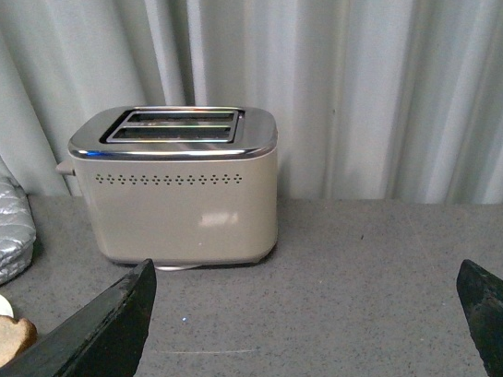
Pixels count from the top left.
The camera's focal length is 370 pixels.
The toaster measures 24 centimeters across.
